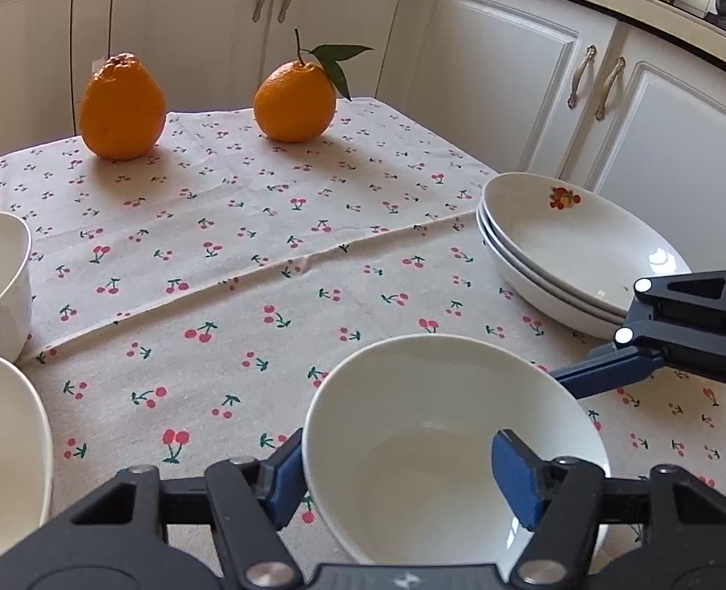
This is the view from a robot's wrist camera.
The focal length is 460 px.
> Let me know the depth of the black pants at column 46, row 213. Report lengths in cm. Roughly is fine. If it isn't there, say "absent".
absent
> What depth does the camera see the plates at column 567, row 235 at in cm? Roughly is fine. If it isn't there, say "absent".
Depth: 37 cm.
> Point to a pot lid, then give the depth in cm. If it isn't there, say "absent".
absent
> distance from point column 724, row 429 to point column 705, row 121 in cm? Roughly is fine.
Somewhere around 65 cm.
> Locate the table and estimate the distance from the camera (cm). If it isn't there, say "absent".
column 225, row 259, 28 cm
> How far from the camera would you say point column 377, row 300 is in cm? Roughly is fine.
Roughly 27 cm from the viewpoint.
